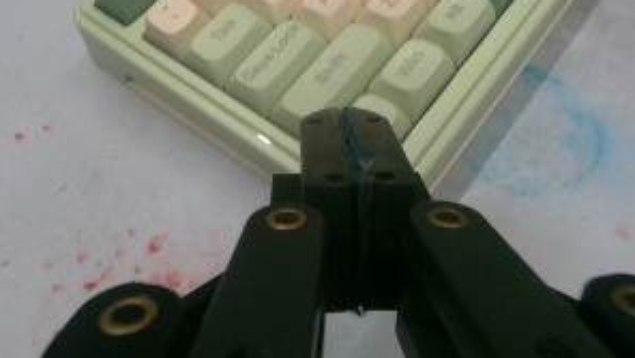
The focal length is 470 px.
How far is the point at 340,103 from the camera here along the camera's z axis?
0.14 m

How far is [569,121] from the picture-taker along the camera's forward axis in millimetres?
150

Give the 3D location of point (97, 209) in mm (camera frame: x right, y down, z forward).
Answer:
(-79, 11, 166)

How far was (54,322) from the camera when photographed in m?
0.15

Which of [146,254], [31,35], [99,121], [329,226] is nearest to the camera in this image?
[329,226]

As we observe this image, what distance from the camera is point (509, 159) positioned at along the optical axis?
148 millimetres

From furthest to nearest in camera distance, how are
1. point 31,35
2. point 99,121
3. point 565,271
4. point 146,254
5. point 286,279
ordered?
point 31,35 → point 99,121 → point 146,254 → point 565,271 → point 286,279

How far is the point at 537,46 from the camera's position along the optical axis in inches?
6.21

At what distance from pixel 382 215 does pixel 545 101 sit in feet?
0.33

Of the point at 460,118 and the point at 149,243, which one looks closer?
the point at 460,118

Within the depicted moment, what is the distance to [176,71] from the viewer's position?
15.1 cm

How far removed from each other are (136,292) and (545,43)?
15.8 centimetres

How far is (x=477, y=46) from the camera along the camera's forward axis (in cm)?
14.4

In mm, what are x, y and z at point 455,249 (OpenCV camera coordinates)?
(21, 11, 71)

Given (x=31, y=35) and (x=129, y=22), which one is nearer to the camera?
(x=129, y=22)

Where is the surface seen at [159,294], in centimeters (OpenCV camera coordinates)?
(-2.2, 1.6, 6.5)

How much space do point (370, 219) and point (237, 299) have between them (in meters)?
0.03

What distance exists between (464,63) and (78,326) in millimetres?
123

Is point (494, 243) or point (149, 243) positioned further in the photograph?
point (149, 243)

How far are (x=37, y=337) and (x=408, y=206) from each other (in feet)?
0.43

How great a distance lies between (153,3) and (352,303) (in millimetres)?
131

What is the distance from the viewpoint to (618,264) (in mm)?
130

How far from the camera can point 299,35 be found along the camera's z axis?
144 millimetres
